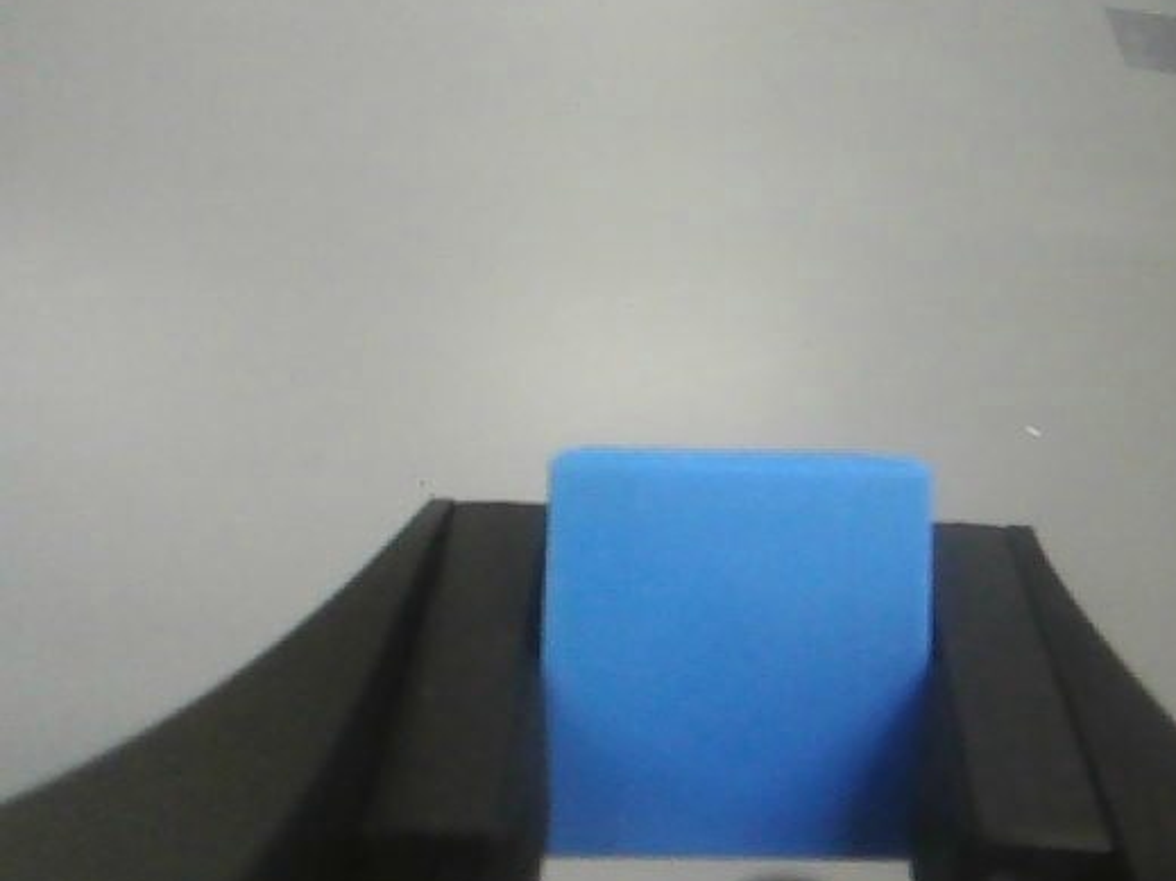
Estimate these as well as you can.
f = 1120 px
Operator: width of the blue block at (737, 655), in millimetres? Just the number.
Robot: 33
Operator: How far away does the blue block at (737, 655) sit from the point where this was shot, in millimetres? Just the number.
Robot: 96
